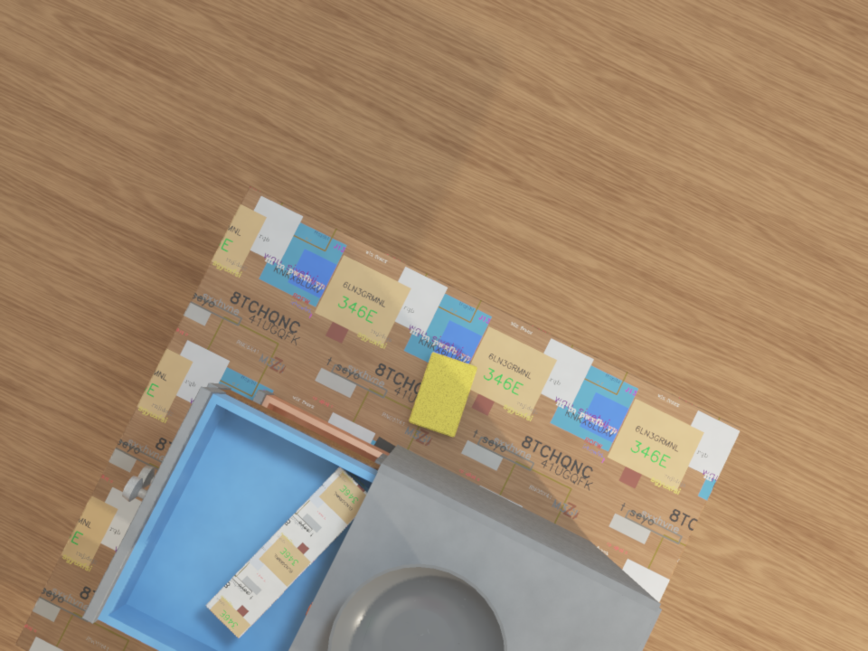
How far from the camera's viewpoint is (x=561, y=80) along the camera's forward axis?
2313mm

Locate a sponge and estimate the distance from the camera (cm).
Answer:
[443, 394], 154.8 cm

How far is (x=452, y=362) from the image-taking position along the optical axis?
155.1 cm

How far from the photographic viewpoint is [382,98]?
231.0cm

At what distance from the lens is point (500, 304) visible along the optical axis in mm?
2280

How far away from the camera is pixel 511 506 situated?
1443 millimetres

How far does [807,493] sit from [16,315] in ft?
5.556

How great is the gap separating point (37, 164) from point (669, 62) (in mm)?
1361

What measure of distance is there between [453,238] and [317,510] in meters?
1.222

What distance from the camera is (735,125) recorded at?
230.6 cm

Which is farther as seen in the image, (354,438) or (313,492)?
(354,438)

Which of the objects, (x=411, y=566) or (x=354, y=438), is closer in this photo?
(x=411, y=566)

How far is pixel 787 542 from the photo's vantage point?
2245 mm

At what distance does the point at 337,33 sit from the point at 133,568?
1492 millimetres

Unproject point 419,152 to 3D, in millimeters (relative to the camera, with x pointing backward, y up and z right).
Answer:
(-2302, 367, -32)

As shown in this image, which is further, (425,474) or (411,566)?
(425,474)

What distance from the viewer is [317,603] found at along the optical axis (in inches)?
42.57

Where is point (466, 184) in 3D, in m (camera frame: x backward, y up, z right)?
(-2.297, 0.298, 0.068)
